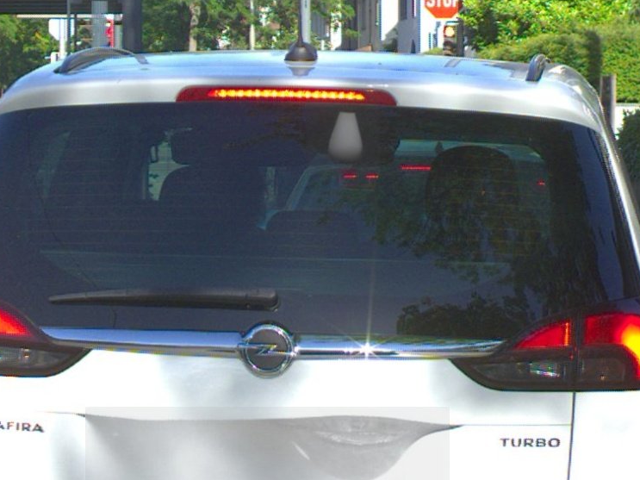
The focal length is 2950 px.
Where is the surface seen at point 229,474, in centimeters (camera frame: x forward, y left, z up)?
(598, 18, -47)

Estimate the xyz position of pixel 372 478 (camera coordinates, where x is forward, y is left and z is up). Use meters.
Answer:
(5.85, -0.10, -0.47)

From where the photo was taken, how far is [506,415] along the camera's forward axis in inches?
227

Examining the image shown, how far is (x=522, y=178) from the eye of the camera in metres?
5.81

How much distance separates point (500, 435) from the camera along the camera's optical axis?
19.1ft

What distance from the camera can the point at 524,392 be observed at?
5.80 m

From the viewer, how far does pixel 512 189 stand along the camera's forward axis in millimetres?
5909

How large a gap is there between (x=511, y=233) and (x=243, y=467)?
70 cm

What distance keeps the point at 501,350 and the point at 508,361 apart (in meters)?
0.05

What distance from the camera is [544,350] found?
5.80 m

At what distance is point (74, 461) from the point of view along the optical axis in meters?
5.86

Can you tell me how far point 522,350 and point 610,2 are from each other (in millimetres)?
51692

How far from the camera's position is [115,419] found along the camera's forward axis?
584 cm

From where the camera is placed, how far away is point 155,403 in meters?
5.86

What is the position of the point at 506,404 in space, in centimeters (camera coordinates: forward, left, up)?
(579, -36, -32)
